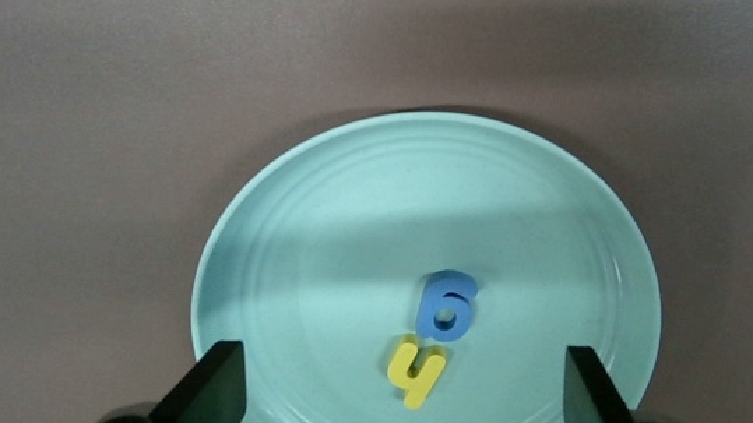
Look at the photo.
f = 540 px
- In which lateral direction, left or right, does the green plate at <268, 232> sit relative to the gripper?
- Left
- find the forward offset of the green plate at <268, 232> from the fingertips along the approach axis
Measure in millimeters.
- 74 millimeters
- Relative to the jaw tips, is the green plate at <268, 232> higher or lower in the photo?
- Higher
